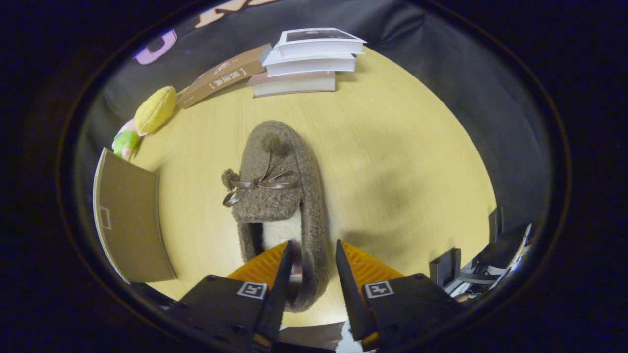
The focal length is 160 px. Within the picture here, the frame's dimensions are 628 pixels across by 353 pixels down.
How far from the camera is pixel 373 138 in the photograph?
0.767 feet

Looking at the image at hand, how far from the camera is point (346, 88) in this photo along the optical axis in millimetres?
273

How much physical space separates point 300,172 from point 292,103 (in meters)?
0.194

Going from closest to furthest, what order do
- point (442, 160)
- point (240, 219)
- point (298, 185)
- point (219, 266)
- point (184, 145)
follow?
point (240, 219), point (298, 185), point (219, 266), point (442, 160), point (184, 145)

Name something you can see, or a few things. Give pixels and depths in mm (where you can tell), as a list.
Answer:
- fuzzy brown slipper (276, 195): 133 mm
- pale yellow wooden table (392, 161): 220 mm
- plush toy (147, 117)
- brown cardboard panel (129, 221)

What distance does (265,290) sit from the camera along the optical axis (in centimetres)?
6.1

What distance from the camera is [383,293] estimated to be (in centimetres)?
5.7

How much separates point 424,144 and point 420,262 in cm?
21.9

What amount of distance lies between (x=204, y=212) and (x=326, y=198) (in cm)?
19.4

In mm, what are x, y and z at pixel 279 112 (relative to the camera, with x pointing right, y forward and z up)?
(-70, 259, 145)

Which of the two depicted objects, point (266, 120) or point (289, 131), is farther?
point (266, 120)

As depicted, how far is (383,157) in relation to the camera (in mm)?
223

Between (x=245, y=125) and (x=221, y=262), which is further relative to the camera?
(x=245, y=125)

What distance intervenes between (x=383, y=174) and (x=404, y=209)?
0.208 ft

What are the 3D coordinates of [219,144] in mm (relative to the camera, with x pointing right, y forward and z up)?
(-181, 245, 79)

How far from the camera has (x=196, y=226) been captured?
0.197m

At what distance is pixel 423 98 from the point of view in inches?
10.57

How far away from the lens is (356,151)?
22.7cm
